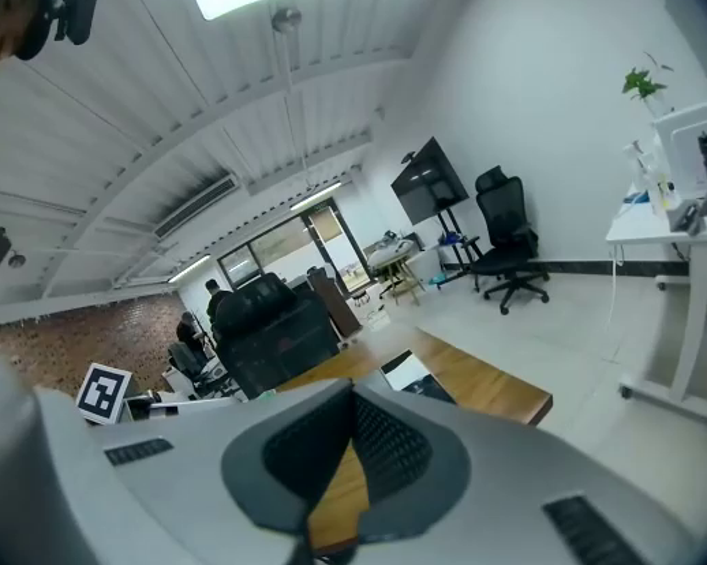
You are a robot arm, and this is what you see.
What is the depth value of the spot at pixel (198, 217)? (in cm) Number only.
232

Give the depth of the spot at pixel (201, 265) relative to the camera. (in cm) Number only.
404

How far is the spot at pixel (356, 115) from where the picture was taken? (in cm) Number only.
248

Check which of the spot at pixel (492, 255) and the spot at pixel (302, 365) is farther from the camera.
spot at pixel (492, 255)

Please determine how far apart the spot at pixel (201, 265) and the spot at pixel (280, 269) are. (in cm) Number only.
191

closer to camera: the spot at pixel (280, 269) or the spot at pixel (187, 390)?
spot at pixel (187, 390)

